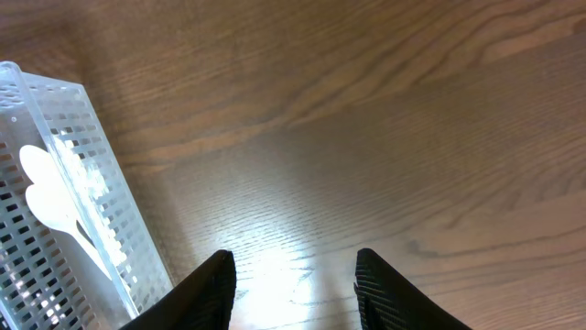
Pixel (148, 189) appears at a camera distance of 13.8 inches.
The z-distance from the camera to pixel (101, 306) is 14.8 inches.
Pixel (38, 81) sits 10.3 inches from the camera.
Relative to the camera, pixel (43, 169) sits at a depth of 12.7 inches.
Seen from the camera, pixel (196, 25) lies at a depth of 12.4 inches.
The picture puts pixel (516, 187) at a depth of 13.8 inches.
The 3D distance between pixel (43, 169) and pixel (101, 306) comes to 7.3 inches.
